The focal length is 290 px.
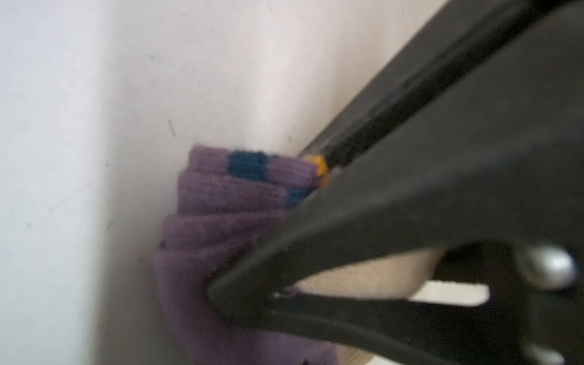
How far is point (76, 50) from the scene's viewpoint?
0.209 ft

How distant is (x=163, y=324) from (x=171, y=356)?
0.012 metres

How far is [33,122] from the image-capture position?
0.058 metres

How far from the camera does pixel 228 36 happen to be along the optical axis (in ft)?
0.309

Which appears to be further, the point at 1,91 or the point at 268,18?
the point at 268,18

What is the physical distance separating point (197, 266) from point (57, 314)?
37mm

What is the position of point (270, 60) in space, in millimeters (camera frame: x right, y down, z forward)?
(-8, -40, 108)

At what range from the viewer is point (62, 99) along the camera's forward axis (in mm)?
62

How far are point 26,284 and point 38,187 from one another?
0.021m

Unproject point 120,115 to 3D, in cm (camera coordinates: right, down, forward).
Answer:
(-4.4, -1.6, 7.2)

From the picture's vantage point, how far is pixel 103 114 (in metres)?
0.069

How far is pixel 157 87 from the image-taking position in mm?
79

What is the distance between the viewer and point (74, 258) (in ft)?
0.217

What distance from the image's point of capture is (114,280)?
0.074 meters

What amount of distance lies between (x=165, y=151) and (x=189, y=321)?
4.5 cm

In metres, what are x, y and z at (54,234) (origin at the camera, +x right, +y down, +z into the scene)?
(-0.056, 0.011, 0.062)

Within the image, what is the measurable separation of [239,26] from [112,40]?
0.135 ft

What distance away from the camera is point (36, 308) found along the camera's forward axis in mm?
61

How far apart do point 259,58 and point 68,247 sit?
8.0 cm

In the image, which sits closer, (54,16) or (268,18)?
(54,16)

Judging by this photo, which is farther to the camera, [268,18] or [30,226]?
[268,18]
